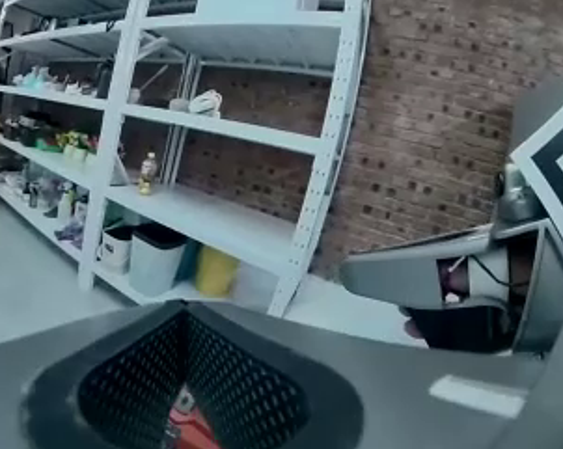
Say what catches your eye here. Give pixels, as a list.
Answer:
- red vacuum [194, 436]

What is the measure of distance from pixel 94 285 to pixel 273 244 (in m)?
1.036

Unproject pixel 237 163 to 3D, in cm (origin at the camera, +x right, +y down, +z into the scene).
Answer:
(-25.2, -36.7, 165.6)

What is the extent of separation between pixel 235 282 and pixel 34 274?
1.152m

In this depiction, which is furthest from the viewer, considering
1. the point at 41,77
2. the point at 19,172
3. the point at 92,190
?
the point at 19,172

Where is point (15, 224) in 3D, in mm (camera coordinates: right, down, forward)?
(-1889, 93, 1460)

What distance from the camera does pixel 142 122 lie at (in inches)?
68.44

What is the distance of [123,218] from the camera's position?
1.696 metres

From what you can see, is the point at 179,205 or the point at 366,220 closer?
the point at 179,205

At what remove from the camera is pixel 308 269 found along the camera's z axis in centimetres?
166.4

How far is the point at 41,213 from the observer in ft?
4.726

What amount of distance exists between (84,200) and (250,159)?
3.709 ft

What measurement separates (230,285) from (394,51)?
1.491 m

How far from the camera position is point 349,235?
1.583 meters

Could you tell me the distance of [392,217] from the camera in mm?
1521

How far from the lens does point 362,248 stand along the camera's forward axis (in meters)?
1.577

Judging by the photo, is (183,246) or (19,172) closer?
(183,246)

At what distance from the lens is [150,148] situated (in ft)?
5.778
